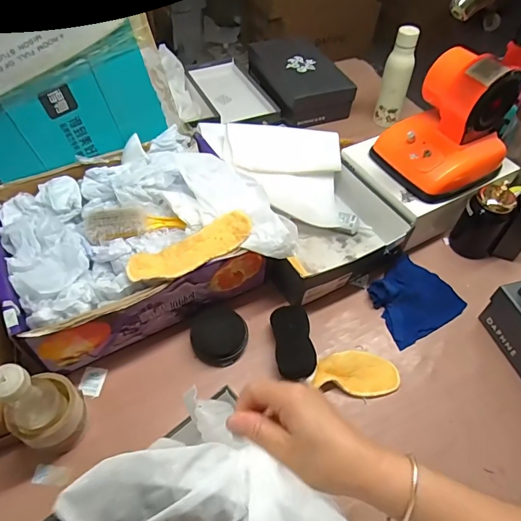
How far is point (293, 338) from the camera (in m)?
0.677
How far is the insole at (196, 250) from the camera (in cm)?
65.5
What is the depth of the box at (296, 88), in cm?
114.5
